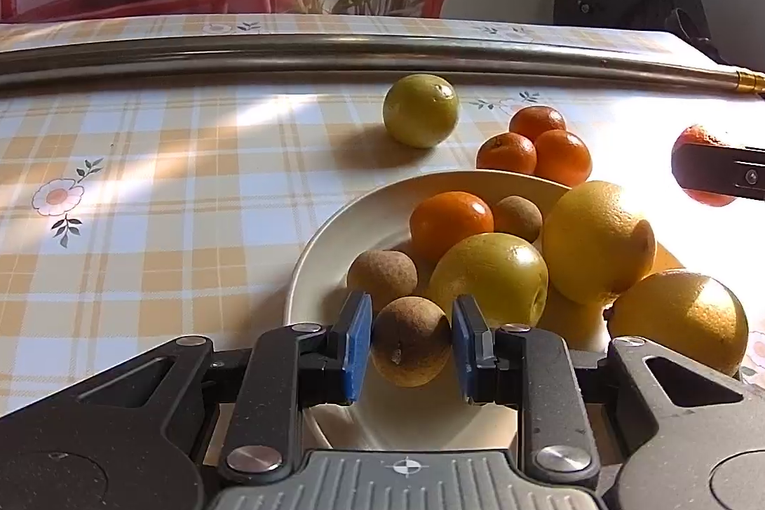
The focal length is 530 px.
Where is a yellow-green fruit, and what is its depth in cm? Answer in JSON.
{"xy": [488, 277], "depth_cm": 18.7}
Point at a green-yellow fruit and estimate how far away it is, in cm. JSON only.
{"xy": [421, 111], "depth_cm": 30.8}
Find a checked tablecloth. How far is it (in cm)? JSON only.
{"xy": [67, 231], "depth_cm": 22.0}
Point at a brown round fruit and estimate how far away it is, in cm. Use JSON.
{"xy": [411, 337], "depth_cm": 13.9}
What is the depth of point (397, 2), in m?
1.016
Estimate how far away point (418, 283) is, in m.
0.224
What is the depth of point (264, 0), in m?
0.764
